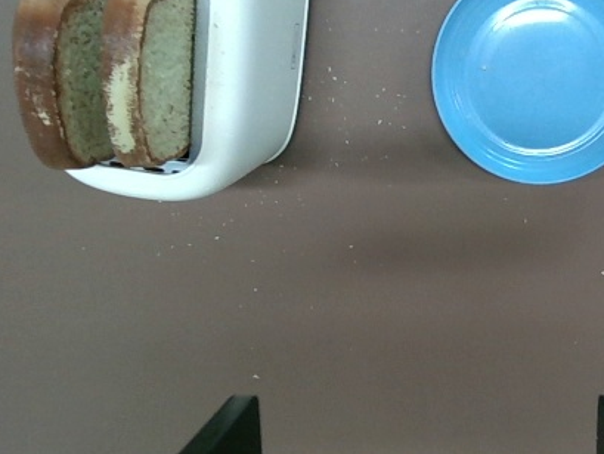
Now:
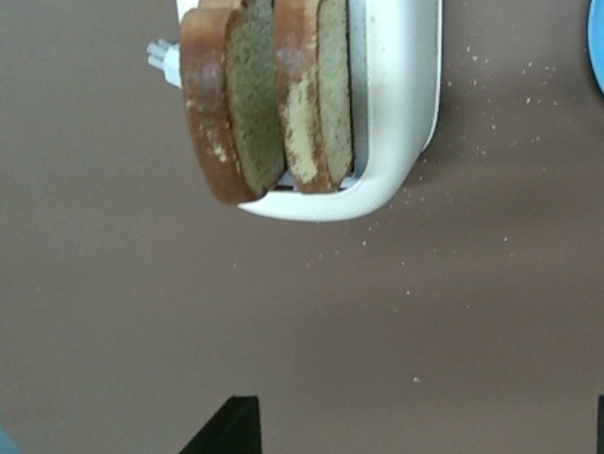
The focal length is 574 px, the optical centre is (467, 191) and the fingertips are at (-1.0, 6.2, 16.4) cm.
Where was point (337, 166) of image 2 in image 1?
[162, 145]
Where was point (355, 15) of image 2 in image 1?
[201, 20]
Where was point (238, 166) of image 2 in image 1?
[62, 131]
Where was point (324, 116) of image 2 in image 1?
[146, 98]
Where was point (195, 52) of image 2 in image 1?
[29, 26]
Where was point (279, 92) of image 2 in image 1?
[103, 70]
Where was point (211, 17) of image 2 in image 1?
out of view
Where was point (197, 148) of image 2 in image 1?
[22, 111]
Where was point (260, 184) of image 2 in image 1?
[88, 154]
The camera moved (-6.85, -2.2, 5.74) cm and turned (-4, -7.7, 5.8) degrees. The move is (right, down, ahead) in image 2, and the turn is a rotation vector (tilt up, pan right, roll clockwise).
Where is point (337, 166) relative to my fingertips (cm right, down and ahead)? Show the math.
Same point in image 1: (162, 145)
Lens distortion: small
With the camera's turn undone = (162, 145) rotated by (4, 7.7, -5.8) degrees = (248, 134)
Parallax in x = 248 − 337 = -89 px
Pixels from centre = 248 − 467 = -219 px
Depth = (focal length × move right − pixels from centre × move ahead) ÷ parallax = (574 × (-6.85) − (-219) × 5.74) ÷ (-89) = (-3931.9 − (-1257.06)) ÷ (-89) = -2674.84 ÷ (-89) = 30.1 cm
Right of the camera = (x − centre x) × depth ÷ focal length = (337 − 467) × 30.1 ÷ 574 = -6.8 cm
Down from the camera = (y − centre y) × depth ÷ focal length = (166 − 191) × 30.1 ÷ 574 = -1.3 cm
Offset = (right, down, depth) − fingertips = (-6.8, -1.3, 30.1) − (-1.0, 6.2, 16.4) = (-5.8, -7.5, 13.7) cm
Between the fingers? no
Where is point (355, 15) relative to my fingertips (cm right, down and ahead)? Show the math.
Same point in image 1: (201, 20)
Lens distortion: small
With the camera's turn undone = (201, 20) rotated by (4, 7.7, -5.8) degrees = (268, 9)
Parallax in x = 268 − 355 = -87 px
Pixels from centre = 268 − 467 = -199 px
Depth = (focal length × move right − pixels from centre × move ahead) ÷ parallax = (574 × (-6.85) − (-199) × 5.74) ÷ (-87) = (-3931.9 − (-1142.26)) ÷ (-87) = -2789.64 ÷ (-87) = 32.1 cm
Right of the camera = (x − centre x) × depth ÷ focal length = (355 − 467) × 32.1 ÷ 574 = -6.3 cm
Down from the camera = (y − centre y) × depth ÷ focal length = (15 − 191) × 32.1 ÷ 574 = -9.8 cm
Offset = (right, down, depth) − fingertips = (-6.3, -9.8, 32.1) − (-1.0, 6.2, 16.4) = (-5.3, -16.0, 15.7) cm
Between the fingers? no
